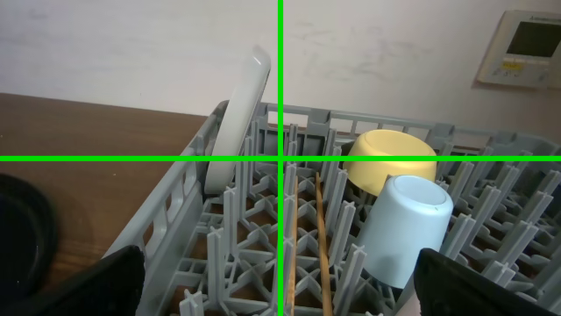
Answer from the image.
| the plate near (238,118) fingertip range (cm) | 18.3 |
